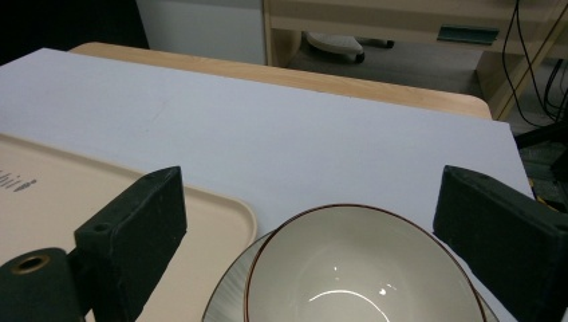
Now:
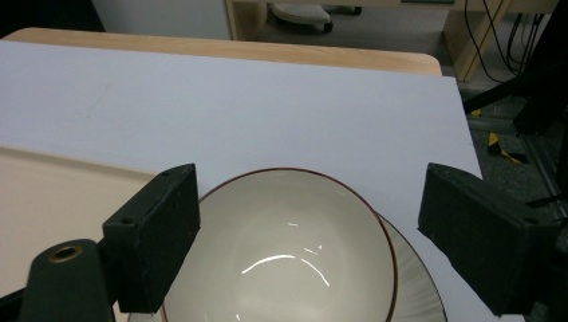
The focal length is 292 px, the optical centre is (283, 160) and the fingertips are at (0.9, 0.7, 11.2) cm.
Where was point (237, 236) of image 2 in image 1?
[303, 267]
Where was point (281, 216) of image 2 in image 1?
[346, 250]
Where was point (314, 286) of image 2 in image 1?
out of view
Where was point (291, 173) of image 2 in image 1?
[355, 210]
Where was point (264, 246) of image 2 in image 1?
[326, 278]
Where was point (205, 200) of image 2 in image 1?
[275, 235]
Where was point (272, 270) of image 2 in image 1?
[333, 304]
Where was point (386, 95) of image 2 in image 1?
[437, 135]
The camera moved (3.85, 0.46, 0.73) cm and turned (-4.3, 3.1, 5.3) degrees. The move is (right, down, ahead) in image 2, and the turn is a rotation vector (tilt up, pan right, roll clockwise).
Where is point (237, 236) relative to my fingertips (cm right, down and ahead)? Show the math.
In image 1: (303, 267)
Lens distortion: small
Without the rotation = (303, 267) rotated by (4.3, -3.1, -5.3) degrees = (295, 241)
Disparity in x = 295 - 237 = 58 px
Pixels from centre = 295 - 283 = 12 px
Depth = (focal length · move right - pixels from centre · move ahead) / disparity = (292 · 3.85 - 12 · 0.73) / 58 = (1124.2 - 8.76) / 58 = 1115.44 / 58 = 19.2 cm
Right of the camera = (x - centre x) · depth / focal length = (237 - 283) · 19.2 / 292 = -3.0 cm
Down from the camera = (y - centre y) · depth / focal length = (236 - 160) · 19.2 / 292 = 5.0 cm
From the fingertips = (right, down, depth) - fingertips = (-3.0, 5.0, 19.2) - (0.9, 0.7, 11.2) = (-3.9, 4.3, 8.0) cm
Is that point where the fingertips would close? no
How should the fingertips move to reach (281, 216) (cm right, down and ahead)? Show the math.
In image 1: (346, 250)
Lens distortion: small
Without the rotation = (346, 250) rotated by (4.3, -3.1, -5.3) degrees = (335, 220)
Disparity in x = 335 - 281 = 54 px
Pixels from centre = 335 - 283 = 52 px
Depth = (focal length · move right - pixels from centre · move ahead) / disparity = (292 · 3.85 - 52 · 0.73) / 54 = (1124.2 - 37.96) / 54 = 1086.24 / 54 = 20.1 cm
Right of the camera = (x - centre x) · depth / focal length = (281 - 283) · 20.1 / 292 = -0.1 cm
Down from the camera = (y - centre y) · depth / focal length = (216 - 160) · 20.1 / 292 = 3.9 cm
From the fingertips = (right, down, depth) - fingertips = (-0.1, 3.9, 20.1) - (0.9, 0.7, 11.2) = (-1.0, 3.2, 8.9) cm
Is that point where the fingertips would close? no
